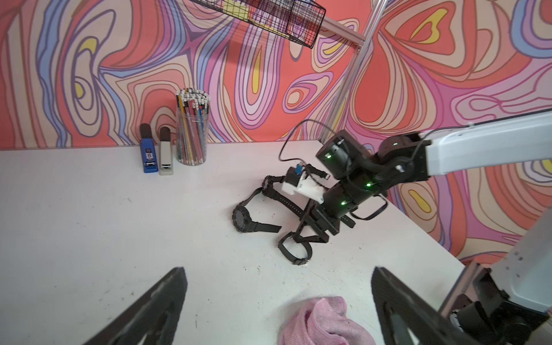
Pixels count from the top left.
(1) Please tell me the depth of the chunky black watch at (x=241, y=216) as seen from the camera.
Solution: about 436 millimeters
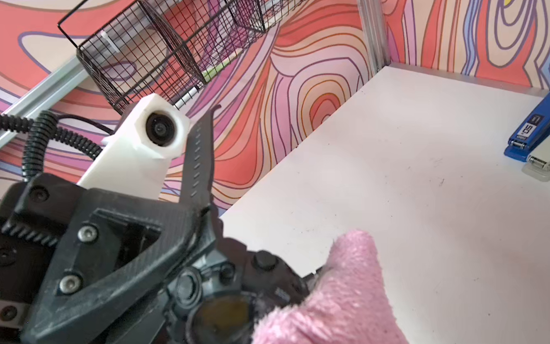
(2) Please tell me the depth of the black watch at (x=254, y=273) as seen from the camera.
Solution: about 96 millimeters
